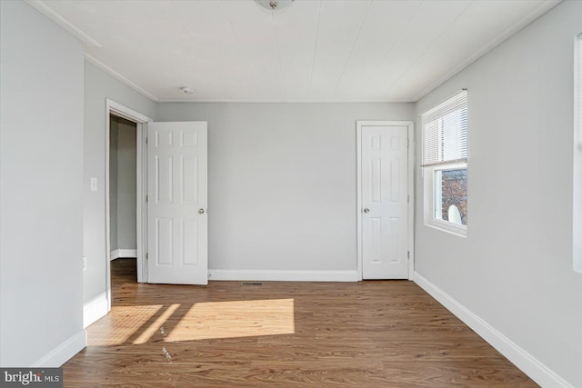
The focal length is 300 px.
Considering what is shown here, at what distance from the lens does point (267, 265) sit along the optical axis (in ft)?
13.2

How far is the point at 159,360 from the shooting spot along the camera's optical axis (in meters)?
2.17

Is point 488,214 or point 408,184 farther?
point 408,184

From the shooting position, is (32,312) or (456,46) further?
(456,46)

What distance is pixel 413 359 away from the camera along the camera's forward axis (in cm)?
218

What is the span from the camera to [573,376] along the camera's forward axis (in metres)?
1.69

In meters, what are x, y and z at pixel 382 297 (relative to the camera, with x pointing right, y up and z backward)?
(1.04, -1.18, -3.41)

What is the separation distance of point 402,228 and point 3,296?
3.88m

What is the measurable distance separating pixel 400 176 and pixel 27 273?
3.83 m

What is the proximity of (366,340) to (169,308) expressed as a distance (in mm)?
1979

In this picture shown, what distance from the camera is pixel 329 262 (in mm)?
4016

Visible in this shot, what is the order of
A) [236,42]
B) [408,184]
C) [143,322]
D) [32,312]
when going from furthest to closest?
[408,184], [143,322], [236,42], [32,312]

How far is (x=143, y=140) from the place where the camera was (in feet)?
12.7

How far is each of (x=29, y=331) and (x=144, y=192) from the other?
2237mm

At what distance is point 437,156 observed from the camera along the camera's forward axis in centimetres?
340

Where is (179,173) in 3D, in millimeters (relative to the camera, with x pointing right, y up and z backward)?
(-1417, 266, -3809)

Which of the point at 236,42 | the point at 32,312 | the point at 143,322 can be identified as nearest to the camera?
the point at 32,312

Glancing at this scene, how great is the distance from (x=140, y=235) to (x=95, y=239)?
3.58 feet

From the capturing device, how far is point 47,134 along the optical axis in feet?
6.46

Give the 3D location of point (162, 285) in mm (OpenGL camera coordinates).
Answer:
(-1636, -1168, -3807)

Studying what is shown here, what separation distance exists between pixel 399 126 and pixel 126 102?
10.9 ft

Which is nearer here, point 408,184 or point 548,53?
point 548,53

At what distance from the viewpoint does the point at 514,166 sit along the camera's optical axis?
2.18m
